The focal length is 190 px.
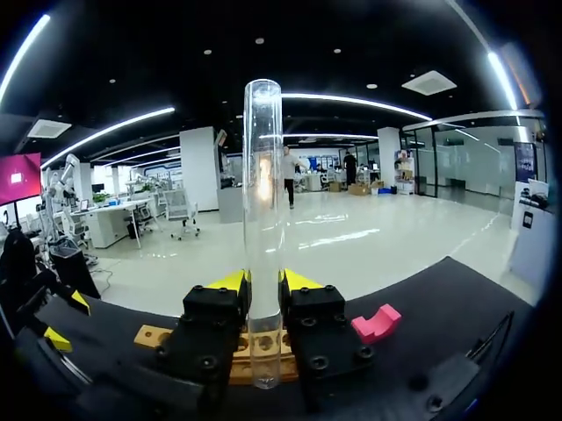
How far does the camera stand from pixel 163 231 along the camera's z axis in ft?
11.249

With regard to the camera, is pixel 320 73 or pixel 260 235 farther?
pixel 320 73

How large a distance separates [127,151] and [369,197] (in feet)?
26.357

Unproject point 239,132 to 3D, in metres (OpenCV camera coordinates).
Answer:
(-0.905, -2.137, 5.136)

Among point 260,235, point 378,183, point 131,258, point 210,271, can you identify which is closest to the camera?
point 260,235

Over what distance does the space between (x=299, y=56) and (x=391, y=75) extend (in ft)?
6.256

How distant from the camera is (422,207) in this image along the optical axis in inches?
136.00

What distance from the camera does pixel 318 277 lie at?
172.3cm

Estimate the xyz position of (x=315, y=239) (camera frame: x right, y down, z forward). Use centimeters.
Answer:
(67.1, 52.3, 264.6)

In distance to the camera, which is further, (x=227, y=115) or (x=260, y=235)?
(x=227, y=115)

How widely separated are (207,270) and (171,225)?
239.1 centimetres

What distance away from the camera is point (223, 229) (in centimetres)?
343.9

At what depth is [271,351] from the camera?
0.090m

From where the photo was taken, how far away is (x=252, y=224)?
0.095 meters

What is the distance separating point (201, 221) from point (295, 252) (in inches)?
101.76

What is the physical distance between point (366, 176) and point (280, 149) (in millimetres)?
6381

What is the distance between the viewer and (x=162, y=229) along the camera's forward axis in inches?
138.70

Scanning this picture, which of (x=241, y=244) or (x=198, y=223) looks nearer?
(x=241, y=244)

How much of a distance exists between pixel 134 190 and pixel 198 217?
75.15 inches

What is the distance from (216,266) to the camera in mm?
2058

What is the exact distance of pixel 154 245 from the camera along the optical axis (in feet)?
8.687

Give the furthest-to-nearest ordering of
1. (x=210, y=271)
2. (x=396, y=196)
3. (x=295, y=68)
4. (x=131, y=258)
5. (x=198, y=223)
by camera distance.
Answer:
1. (x=396, y=196)
2. (x=198, y=223)
3. (x=295, y=68)
4. (x=131, y=258)
5. (x=210, y=271)

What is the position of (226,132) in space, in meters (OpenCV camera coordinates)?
(-1.283, -2.138, 5.157)
